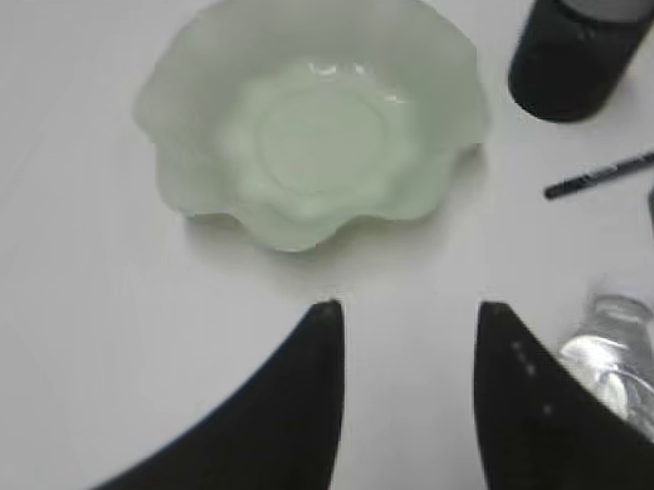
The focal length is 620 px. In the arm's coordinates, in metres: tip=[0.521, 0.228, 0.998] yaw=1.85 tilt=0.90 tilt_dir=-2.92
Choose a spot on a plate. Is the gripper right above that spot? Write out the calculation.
Plate: pixel (310, 109)
Spot straight below the gripper: (368, 474)
Error right in the image ~ -0.049 m
Error up in the image ~ 0.236 m
Image right, in the arm's axes = (cos(yaw), sin(yaw)) = (cos(1.85), sin(1.85)) = (-0.276, 0.961)
Image up, in the arm's axes = (-sin(yaw), cos(yaw)) = (-0.961, -0.276)
Move = error right * image right + error up * image up = -0.049 * (-0.276, 0.961) + 0.236 * (-0.961, -0.276) = (-0.213, -0.112) m
Goal = tip + move = (0.521, 0.228) + (-0.213, -0.112) = (0.308, 0.116) m
Length of the move = sqrt((-0.213)**2 + (-0.112)**2) = 0.241 m
Lined up (within 0.02 m)? 0.241 >= 0.02, so no
